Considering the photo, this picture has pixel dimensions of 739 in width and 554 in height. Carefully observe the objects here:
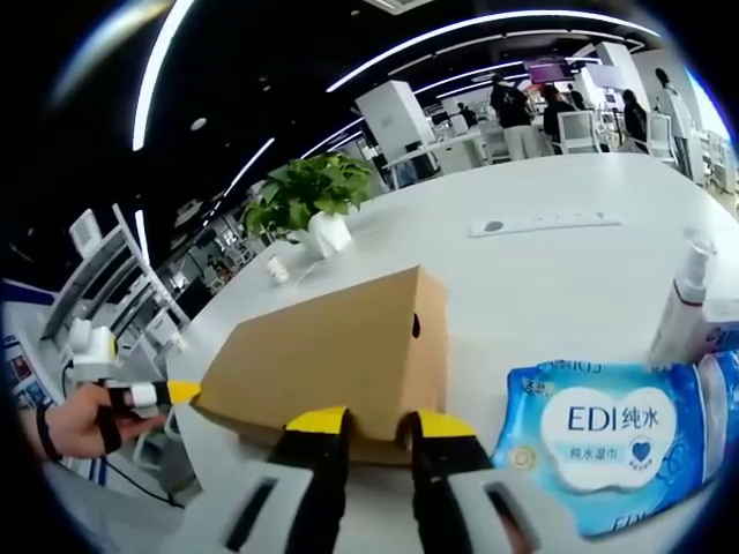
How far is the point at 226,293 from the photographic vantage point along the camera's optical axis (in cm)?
115.6

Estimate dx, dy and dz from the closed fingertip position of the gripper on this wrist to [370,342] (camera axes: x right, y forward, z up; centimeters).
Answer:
(-1.7, 1.9, 2.8)

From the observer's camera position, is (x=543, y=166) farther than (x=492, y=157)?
No

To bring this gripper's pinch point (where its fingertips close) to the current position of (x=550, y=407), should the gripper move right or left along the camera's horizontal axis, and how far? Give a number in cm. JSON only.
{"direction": "right", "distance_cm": 9.7}

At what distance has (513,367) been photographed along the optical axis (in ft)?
0.621

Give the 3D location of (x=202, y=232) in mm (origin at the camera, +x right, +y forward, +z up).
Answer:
(-4493, 4808, 1624)

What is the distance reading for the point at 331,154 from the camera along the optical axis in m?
0.575

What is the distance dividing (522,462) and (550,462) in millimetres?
17

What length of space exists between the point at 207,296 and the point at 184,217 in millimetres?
3486

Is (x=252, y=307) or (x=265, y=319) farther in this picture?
(x=252, y=307)

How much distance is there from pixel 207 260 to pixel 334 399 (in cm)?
647.0

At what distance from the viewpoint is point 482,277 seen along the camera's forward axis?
30.9 cm

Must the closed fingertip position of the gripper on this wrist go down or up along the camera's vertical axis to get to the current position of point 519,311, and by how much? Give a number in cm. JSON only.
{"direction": "up", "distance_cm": 4.0}

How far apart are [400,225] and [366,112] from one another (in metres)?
5.450

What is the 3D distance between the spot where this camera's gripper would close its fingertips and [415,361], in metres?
0.021

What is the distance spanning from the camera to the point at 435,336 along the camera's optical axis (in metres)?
0.161

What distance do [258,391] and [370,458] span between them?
0.326 feet

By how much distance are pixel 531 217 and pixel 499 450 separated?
1.325 ft

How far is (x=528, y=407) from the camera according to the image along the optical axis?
0.124 meters

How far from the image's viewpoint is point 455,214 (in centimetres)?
52.2

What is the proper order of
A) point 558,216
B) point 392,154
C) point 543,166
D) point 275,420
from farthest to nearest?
point 392,154
point 543,166
point 558,216
point 275,420

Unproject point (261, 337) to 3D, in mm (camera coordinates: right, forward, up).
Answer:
(-120, 223, -41)

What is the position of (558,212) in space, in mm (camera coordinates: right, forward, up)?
(323, 335, 152)

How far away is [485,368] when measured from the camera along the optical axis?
0.669ft

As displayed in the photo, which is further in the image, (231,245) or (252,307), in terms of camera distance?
(231,245)

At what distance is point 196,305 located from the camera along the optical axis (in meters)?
2.028

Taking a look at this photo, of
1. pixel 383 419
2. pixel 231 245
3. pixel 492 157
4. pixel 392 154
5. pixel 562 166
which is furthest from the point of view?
pixel 231 245
